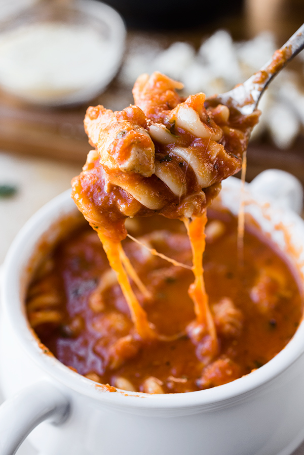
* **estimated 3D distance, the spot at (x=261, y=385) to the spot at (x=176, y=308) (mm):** 68
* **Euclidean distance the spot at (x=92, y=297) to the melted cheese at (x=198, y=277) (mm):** 57
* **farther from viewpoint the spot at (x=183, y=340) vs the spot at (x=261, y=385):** spot at (x=183, y=340)
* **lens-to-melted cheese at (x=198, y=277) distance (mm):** 262
